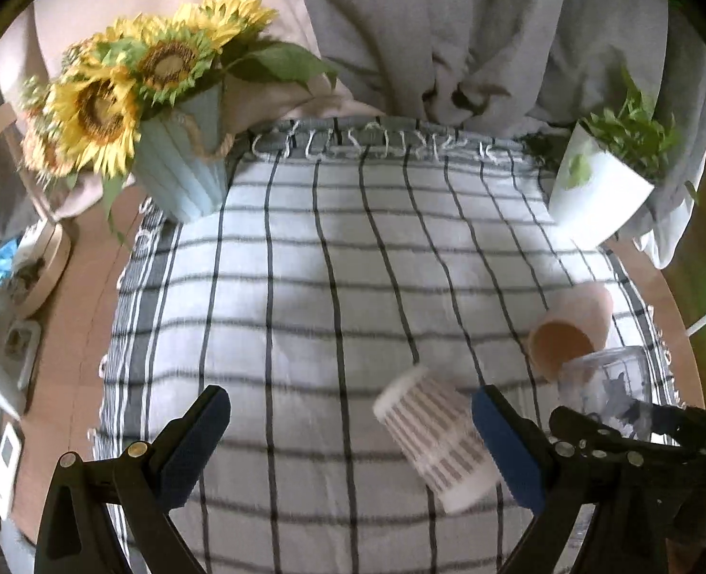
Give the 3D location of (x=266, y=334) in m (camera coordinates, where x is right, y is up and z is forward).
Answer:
(-0.077, -0.042, 0.248)

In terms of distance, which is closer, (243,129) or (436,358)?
(436,358)

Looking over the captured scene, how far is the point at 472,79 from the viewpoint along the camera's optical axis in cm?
31.4

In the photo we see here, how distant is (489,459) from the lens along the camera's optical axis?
0.451ft

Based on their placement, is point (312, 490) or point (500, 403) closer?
point (500, 403)

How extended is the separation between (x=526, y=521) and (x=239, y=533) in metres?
0.239

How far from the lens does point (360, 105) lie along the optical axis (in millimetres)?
401

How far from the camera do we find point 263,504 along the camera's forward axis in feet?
0.555

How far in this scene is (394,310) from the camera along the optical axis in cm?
26.9

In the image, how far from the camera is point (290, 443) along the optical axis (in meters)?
0.198

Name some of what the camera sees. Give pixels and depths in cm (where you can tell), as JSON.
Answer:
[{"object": "white striped cup", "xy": [435, 443], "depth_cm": 15.5}, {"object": "green plant", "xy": [598, 190]}]

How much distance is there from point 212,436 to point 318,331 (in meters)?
0.170

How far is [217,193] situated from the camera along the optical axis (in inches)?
13.15

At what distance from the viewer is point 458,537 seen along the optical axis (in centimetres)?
15.5

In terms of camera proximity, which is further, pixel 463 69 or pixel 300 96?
pixel 300 96

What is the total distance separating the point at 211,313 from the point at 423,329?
199mm

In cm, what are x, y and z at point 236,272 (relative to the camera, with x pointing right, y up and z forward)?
(-12.0, 1.6, 28.5)

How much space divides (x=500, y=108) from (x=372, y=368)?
0.394 m
